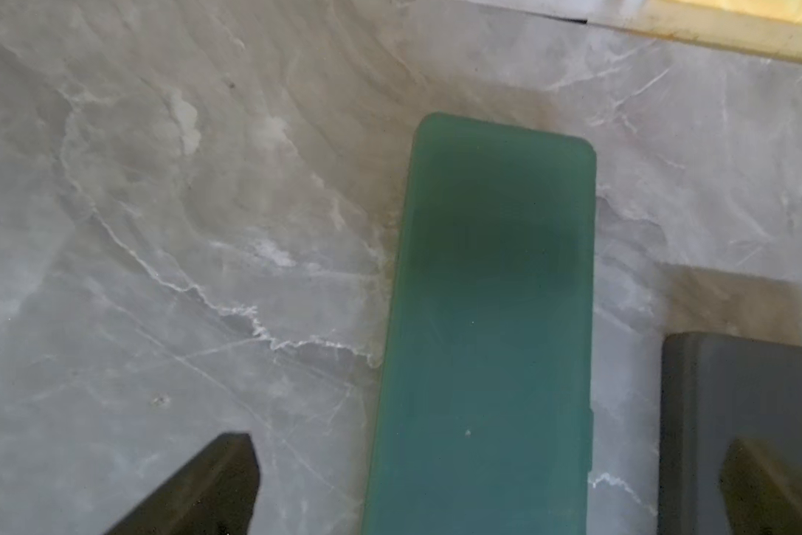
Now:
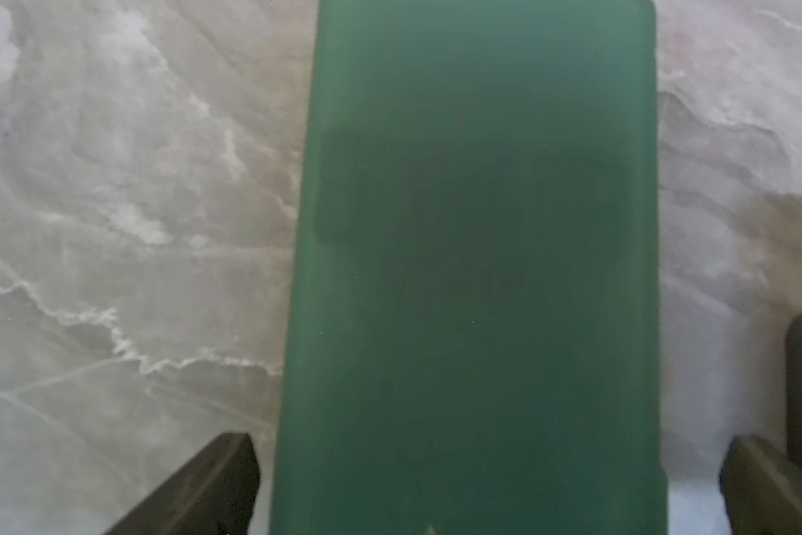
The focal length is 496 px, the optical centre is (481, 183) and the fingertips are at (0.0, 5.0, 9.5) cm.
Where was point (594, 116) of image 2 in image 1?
[562, 211]
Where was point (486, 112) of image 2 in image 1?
[505, 204]
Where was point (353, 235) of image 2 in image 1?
[429, 267]
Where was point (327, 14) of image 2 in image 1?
[418, 141]
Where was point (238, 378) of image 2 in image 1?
[334, 355]
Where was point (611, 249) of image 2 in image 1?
[568, 284]
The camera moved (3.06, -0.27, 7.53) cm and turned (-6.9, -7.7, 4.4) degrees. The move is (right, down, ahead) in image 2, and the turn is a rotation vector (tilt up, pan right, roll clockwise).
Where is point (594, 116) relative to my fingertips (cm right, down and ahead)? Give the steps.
Same point in image 1: (562, 211)
Lens distortion: small
Corrected for the turn = (562, 211) rotated by (6.9, 7.7, -4.4) degrees = (632, 142)
Shift in x = 632 - 594 = 38 px
Pixels from centre = 632 - 481 = 151 px
Depth = (focal length * move right - pixels from centre * move ahead) / shift = (496 * 3.06 - 151 * 7.53) / 38 = (1517.76 - 1137.03) / 38 = 380.73 / 38 = 10.0 cm
Right of the camera = (x - centre x) * depth / focal length = (594 - 481) * 10.0 / 496 = 2.3 cm
Down from the camera = (y - centre y) * depth / focal length = (116 - 183) * 10.0 / 496 = -1.4 cm
Offset = (right, down, depth) - fingertips = (2.3, -1.4, 10.0) - (0.0, 5.0, 9.5) = (2.3, -6.4, 0.5) cm
Is that point where the fingertips would close? no
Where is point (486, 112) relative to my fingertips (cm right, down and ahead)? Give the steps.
Same point in image 1: (505, 204)
Lens distortion: small
Corrected for the turn = (505, 204) rotated by (6.9, 7.7, -4.4) degrees = (572, 139)
Shift in x = 572 - 486 = 86 px
Pixels from centre = 572 - 481 = 91 px
Depth = (focal length * move right - pixels from centre * move ahead) / shift = (496 * 3.06 - 91 * 7.53) / 86 = (1517.76 - 685.23) / 86 = 832.53 / 86 = 9.7 cm
Right of the camera = (x - centre x) * depth / focal length = (486 - 481) * 9.7 / 496 = 0.1 cm
Down from the camera = (y - centre y) * depth / focal length = (112 - 183) * 9.7 / 496 = -1.4 cm
Offset = (right, down, depth) - fingertips = (0.1, -1.4, 9.7) - (0.0, 5.0, 9.5) = (0.1, -6.4, 0.2) cm
Is that point where the fingertips would close? no
